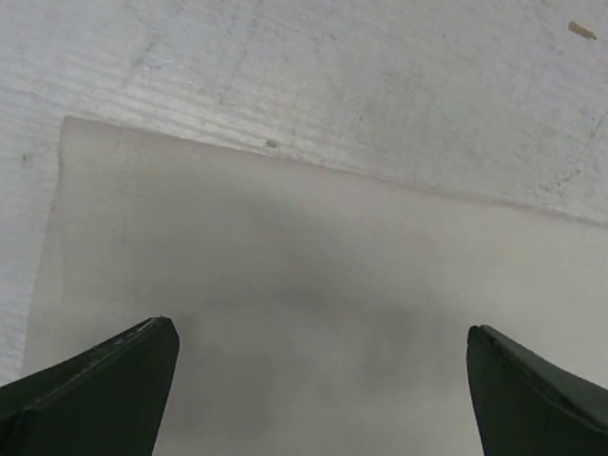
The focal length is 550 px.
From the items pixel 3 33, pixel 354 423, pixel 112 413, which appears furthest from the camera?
pixel 354 423

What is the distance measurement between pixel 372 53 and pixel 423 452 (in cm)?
14.4

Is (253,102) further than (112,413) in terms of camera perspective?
Yes

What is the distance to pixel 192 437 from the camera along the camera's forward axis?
0.181 metres

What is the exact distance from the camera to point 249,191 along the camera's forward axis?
182 millimetres

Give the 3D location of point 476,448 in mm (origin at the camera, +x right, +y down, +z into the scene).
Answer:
(66, 84, 198)

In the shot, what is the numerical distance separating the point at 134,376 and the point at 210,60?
0.104 metres

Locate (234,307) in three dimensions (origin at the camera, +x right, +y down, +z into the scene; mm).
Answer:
(-23, 27, 182)

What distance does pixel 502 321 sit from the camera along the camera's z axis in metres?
0.198

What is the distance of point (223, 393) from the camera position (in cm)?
18.2

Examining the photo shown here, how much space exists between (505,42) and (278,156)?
3.63 inches

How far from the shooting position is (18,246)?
17.1cm

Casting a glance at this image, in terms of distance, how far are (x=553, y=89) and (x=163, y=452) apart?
0.190 meters

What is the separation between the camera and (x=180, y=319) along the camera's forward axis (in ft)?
0.588

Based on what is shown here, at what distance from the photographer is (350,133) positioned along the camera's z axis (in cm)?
18.8

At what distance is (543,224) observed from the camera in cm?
19.8

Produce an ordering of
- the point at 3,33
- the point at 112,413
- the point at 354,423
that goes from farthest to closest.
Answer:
the point at 354,423 → the point at 3,33 → the point at 112,413

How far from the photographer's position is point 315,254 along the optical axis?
186 mm

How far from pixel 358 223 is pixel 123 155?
3.11 inches

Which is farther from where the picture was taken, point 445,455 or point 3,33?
point 445,455

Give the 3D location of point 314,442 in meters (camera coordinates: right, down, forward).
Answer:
(0.004, 0.076, 0.187)

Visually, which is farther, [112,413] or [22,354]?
[22,354]

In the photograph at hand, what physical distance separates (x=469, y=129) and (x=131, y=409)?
14.4 cm
